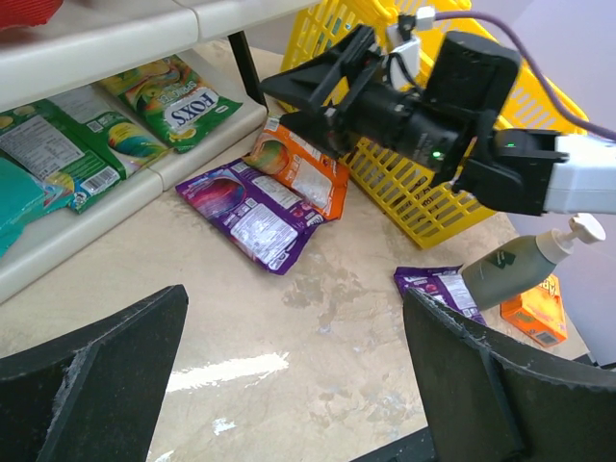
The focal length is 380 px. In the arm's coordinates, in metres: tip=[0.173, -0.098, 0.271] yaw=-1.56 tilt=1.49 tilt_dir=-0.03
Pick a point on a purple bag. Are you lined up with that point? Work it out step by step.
Purple bag: at (255, 217)
Where the gripper would land if lowered straight down: (177, 417)
Offset right in the image ≈ 0.040 m
Offset up in the image ≈ 0.221 m
Image right, in the arm's axes = (cos(yaw), sin(yaw)) = (cos(-1.56), sin(-1.56)) = (0.011, -1.000)
Image up, in the arm's axes = (-sin(yaw), cos(yaw)) = (1.000, 0.011)
Move = offset right × image right + offset up × image up = 0.040 × (0.011, -1.000) + 0.221 × (1.000, 0.011) = (0.221, -0.038) m
Goal = tip + move = (0.173, -0.098) + (0.221, -0.038) = (0.394, -0.136) m
Length of the move = √(0.221² + (-0.038)²) = 0.224 m
Lined up (within 0.02 m)? 0.224 ≥ 0.02, so no
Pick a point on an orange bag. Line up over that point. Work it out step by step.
Orange bag: at (299, 168)
Where the gripper would land if lowered straight down: (177, 417)
Offset right in the image ≈ 0.097 m
Offset up in the image ≈ 0.327 m
Image right, in the arm's axes = (cos(yaw), sin(yaw)) = (cos(-1.56), sin(-1.56)) = (0.011, -1.000)
Image up, in the arm's axes = (-sin(yaw), cos(yaw)) = (1.000, 0.011)
Move = offset right × image right + offset up × image up = 0.097 × (0.011, -1.000) + 0.327 × (1.000, 0.011) = (0.328, -0.093) m
Goal = tip + move = (0.173, -0.098) + (0.328, -0.093) = (0.501, -0.191) m
Length of the move = √(0.328² + (-0.093)²) = 0.341 m
Lined up to begin with (within 0.02 m)? 0.341 ≥ 0.02, so no
